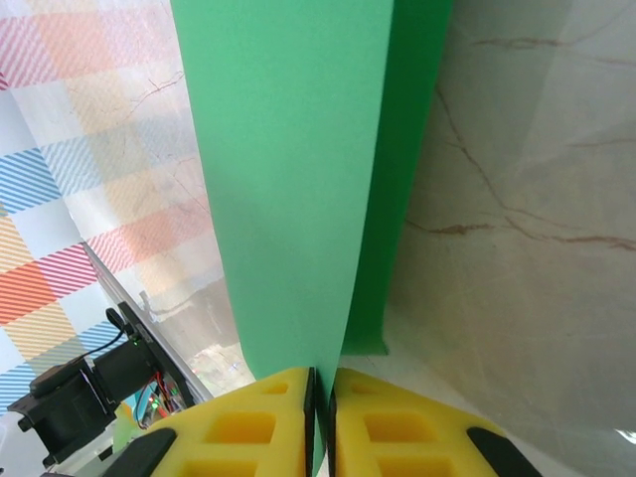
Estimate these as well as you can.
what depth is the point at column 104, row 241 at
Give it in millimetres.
about 448 millimetres

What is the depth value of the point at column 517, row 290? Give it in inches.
about 2.6 inches

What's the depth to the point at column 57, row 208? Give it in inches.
about 25.6 inches

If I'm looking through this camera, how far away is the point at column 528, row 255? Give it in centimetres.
about 6.3 centimetres

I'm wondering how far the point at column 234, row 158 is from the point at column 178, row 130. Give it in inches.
about 1.8 inches

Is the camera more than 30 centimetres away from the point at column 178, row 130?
no

